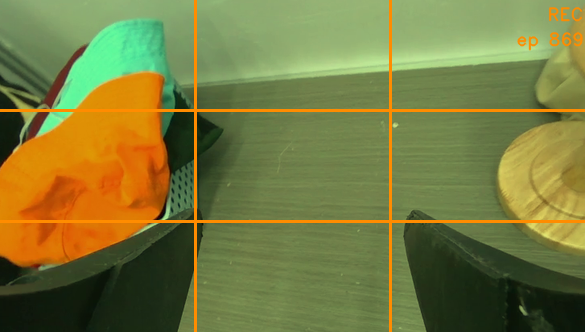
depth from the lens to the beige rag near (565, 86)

383 millimeters.

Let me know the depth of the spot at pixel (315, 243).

439 millimeters.

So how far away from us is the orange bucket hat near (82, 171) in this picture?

395 millimeters.

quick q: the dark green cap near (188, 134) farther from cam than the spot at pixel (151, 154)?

Yes.

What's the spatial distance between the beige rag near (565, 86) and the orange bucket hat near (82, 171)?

554 millimeters.

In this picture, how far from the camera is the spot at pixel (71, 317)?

69 millimeters.

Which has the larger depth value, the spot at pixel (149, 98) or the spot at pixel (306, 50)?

The spot at pixel (306, 50).

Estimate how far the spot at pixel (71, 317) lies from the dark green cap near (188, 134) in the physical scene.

427 millimeters.

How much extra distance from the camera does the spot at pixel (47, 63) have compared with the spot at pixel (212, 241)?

278 millimeters.

